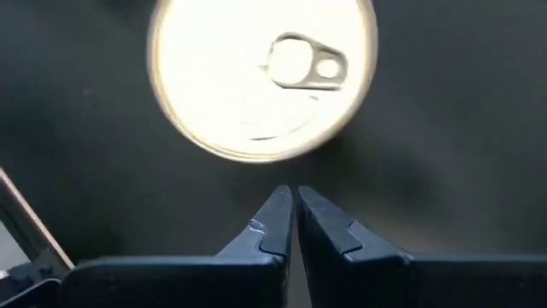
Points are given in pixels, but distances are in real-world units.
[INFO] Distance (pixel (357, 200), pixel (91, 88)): 17.3 cm
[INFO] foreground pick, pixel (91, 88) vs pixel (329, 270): Pixel (329, 270)
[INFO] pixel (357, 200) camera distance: 15.0 cm
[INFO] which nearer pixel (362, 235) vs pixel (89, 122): Pixel (362, 235)
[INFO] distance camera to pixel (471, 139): 14.0 cm
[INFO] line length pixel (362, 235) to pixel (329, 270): 1.2 cm
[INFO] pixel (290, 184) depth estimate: 15.5 cm
